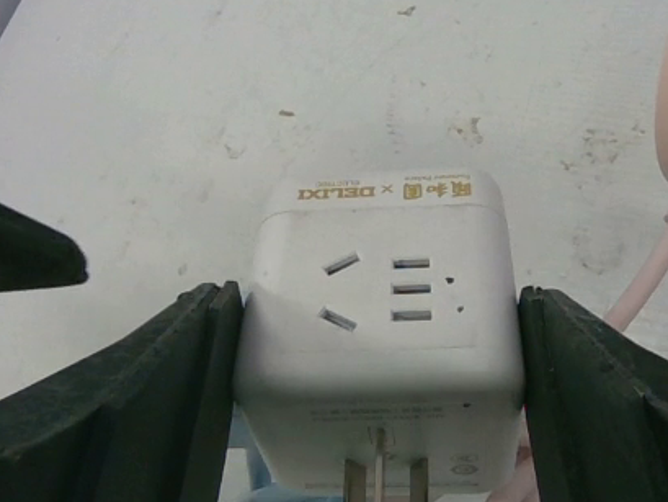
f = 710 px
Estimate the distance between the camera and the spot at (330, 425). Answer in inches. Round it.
about 5 in
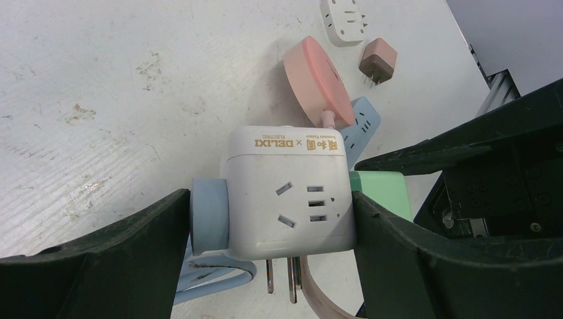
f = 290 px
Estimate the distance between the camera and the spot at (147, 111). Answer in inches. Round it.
about 10 in
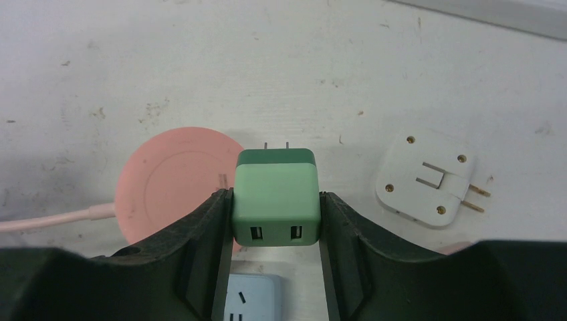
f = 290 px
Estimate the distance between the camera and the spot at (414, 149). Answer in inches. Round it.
about 8 in
